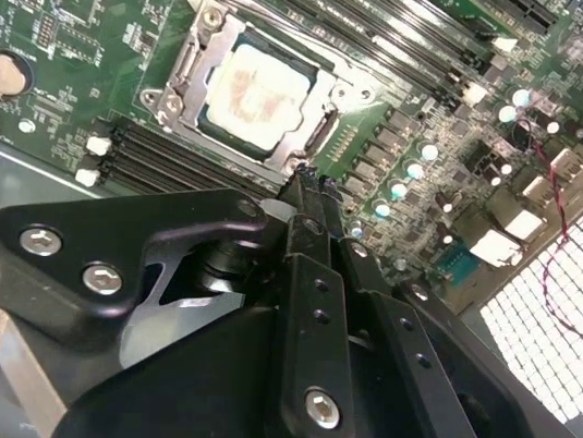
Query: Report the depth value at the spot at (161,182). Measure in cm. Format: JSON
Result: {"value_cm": 23.9}
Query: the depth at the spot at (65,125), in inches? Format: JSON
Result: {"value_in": 8.8}
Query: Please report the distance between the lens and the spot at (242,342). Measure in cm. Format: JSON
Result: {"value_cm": 7.6}
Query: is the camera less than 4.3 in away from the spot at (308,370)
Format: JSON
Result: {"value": true}
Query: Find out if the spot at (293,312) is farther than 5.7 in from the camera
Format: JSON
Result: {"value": false}
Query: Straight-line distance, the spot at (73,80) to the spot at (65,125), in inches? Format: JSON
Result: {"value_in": 1.0}
